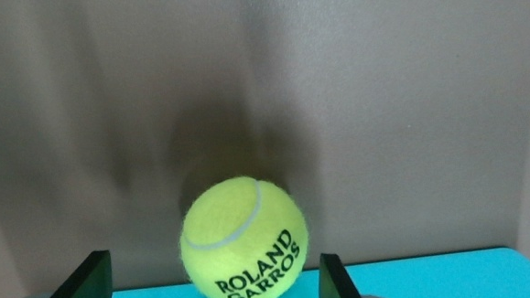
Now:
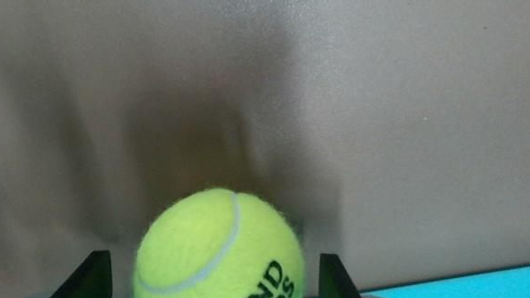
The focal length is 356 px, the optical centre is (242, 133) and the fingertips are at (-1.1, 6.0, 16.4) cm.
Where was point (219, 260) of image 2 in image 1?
[246, 227]
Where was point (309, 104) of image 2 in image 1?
[304, 97]
